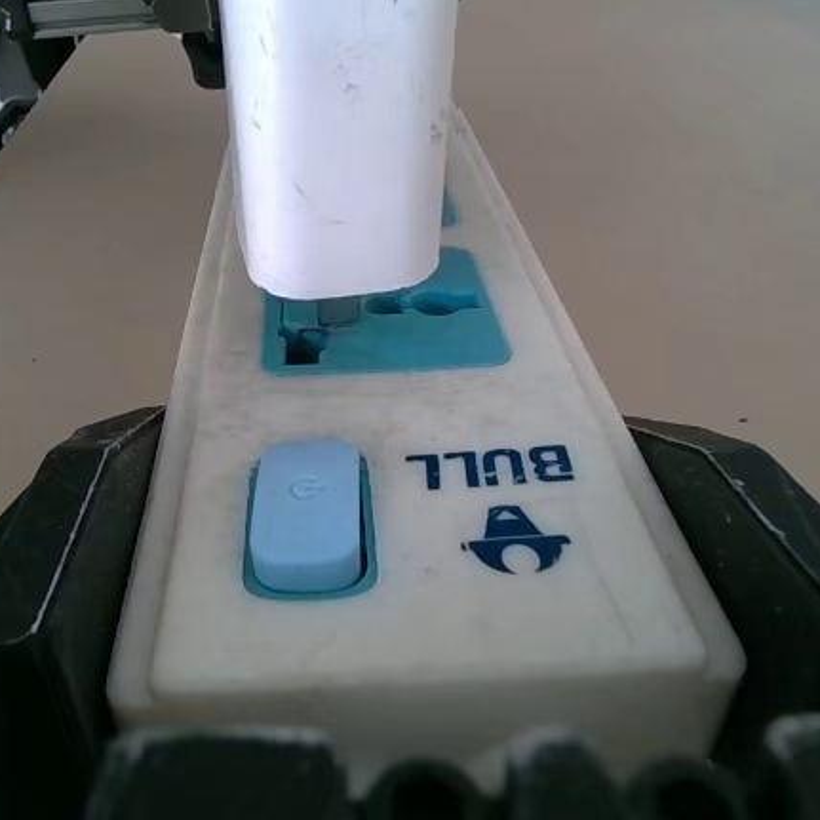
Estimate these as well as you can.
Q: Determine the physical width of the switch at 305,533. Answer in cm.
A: Just about 1.0 centimeters.
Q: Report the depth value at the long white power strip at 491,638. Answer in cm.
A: Depth: 6.5 centimeters.
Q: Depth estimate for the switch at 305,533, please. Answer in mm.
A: It's about 71 millimeters away.
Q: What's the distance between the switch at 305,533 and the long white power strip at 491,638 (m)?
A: Estimated: 0.019 meters.
